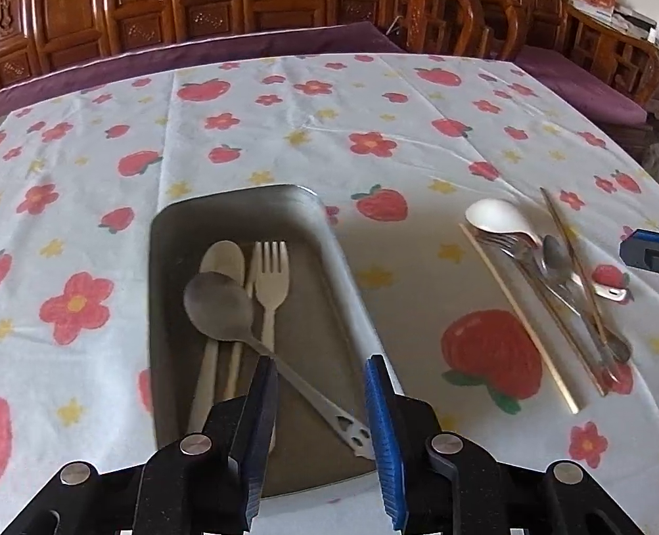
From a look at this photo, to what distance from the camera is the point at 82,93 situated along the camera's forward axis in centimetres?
55.0

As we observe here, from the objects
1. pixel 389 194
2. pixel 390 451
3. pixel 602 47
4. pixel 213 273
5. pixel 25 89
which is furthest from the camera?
pixel 602 47

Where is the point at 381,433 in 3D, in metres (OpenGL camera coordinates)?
(0.013, -0.040, -0.091)

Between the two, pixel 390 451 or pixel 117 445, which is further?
pixel 117 445

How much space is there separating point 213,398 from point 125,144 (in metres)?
0.355

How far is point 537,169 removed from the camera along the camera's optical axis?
435 millimetres

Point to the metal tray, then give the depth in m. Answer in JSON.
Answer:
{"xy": [251, 215], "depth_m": 0.298}

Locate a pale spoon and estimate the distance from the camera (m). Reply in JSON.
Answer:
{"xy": [223, 262], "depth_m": 0.281}

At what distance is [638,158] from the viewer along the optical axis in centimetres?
109.1

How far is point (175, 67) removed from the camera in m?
0.884

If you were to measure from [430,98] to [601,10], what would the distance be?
5.028ft

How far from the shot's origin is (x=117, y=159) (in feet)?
1.345

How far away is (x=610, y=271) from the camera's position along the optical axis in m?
0.329

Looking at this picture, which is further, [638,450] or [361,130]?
[361,130]

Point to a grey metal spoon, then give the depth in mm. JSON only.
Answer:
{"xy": [218, 304], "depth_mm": 252}

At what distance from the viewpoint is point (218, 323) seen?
0.249 meters

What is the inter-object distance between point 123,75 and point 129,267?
0.845m

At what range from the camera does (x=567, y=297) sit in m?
0.302

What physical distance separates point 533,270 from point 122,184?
40.4 cm

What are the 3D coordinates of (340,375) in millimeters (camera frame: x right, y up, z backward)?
(7, -69, -252)
